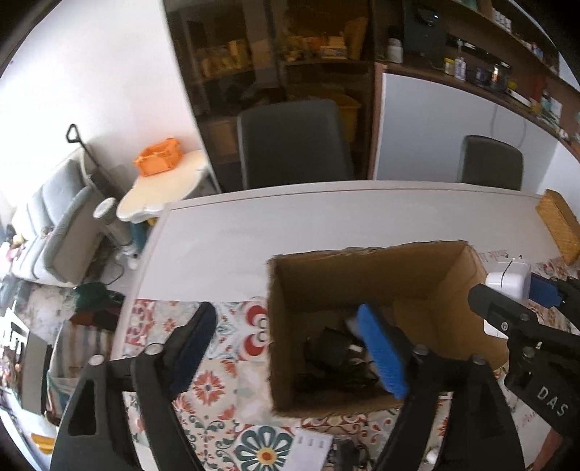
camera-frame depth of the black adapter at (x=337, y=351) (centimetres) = 24.8
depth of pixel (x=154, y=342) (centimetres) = 31.9
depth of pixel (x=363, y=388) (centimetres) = 23.4
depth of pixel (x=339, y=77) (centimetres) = 77.5
